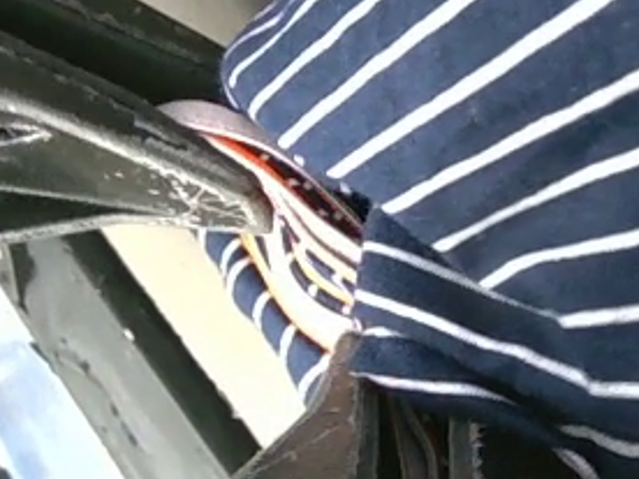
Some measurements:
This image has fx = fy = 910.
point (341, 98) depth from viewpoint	11.1 cm
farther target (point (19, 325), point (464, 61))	Point (19, 325)
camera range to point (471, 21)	9.4 cm
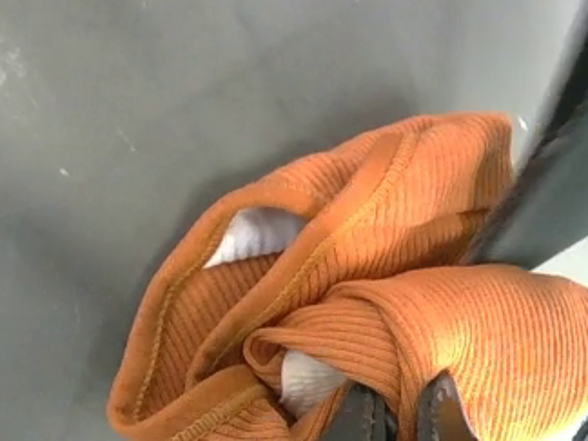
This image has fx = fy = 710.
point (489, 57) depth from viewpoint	20.1 cm
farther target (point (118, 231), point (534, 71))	Point (534, 71)
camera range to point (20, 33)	12.4 cm
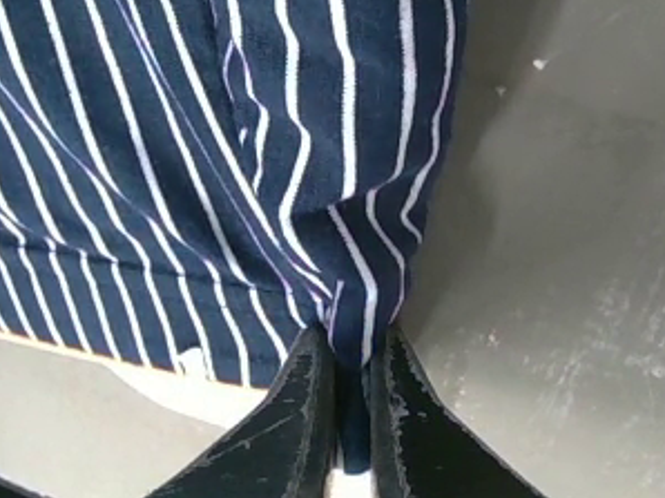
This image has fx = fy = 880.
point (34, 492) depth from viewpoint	26.7 cm
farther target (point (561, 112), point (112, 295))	Point (112, 295)
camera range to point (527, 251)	12.5 cm
